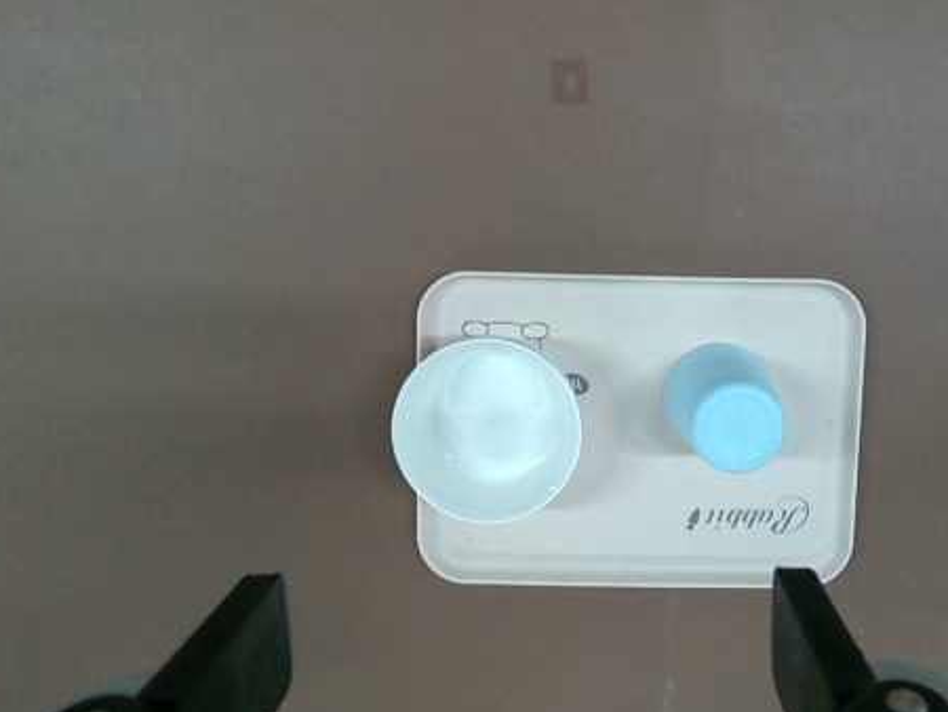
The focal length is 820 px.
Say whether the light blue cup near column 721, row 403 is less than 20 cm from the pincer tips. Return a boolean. False
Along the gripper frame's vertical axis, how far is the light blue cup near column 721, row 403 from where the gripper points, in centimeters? 4.0 cm down.
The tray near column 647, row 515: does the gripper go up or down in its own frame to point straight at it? Down.
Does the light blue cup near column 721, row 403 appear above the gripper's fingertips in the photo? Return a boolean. True.
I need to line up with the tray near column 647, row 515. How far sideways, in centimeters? 5.3 cm to the right.
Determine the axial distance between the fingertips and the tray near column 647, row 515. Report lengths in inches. About 15.8 in.
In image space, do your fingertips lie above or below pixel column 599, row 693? Above.
